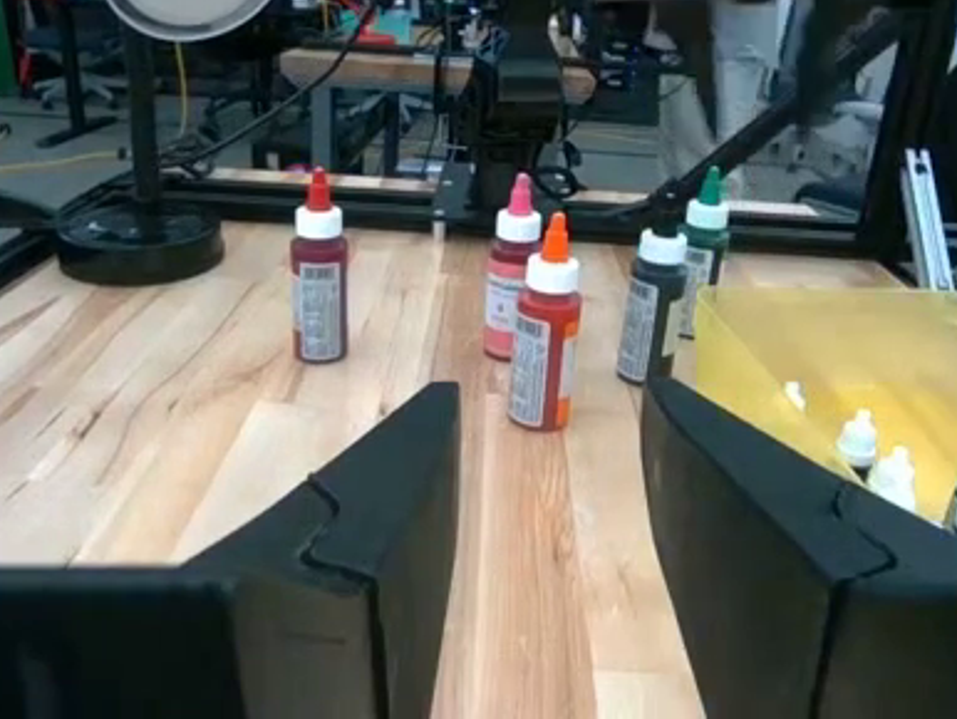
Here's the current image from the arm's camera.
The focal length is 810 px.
What's the camera depth reading for the red-capped bottle at [321, 244]?
[A] 18.9 in
[B] 40.5 in
-> A
Relative to where the hand is now, is the red-capped bottle at [321, 244] left or right?
[A] left
[B] right
-> A
